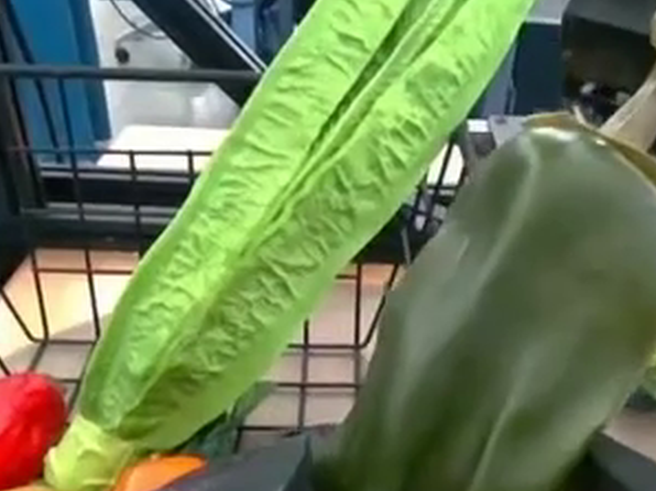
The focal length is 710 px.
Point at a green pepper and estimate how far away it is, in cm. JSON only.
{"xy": [511, 375], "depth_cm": 9.0}
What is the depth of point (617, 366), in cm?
9.0
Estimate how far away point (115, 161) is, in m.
0.483
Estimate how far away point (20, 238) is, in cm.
40.4
